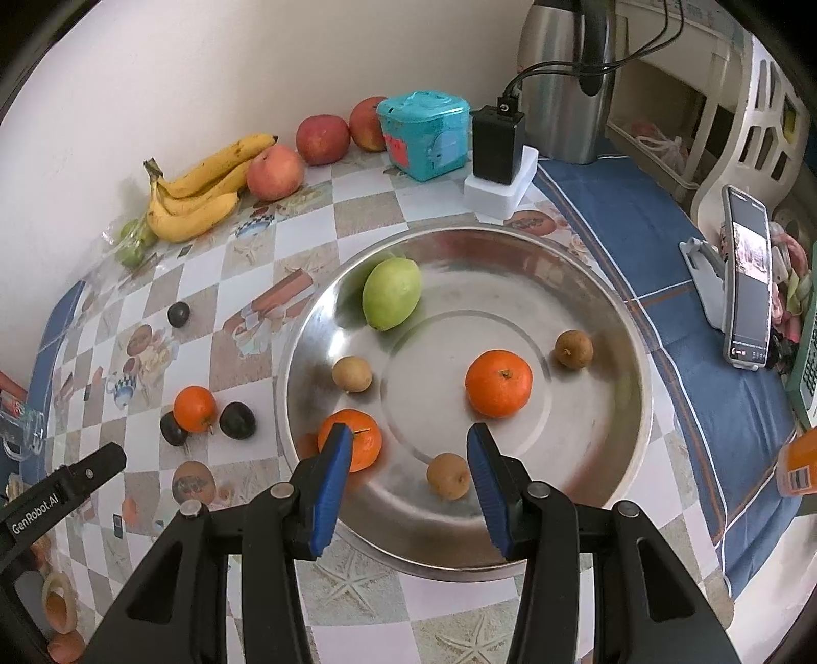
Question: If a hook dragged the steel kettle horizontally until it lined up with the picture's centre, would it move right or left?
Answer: left

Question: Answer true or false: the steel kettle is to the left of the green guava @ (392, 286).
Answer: false

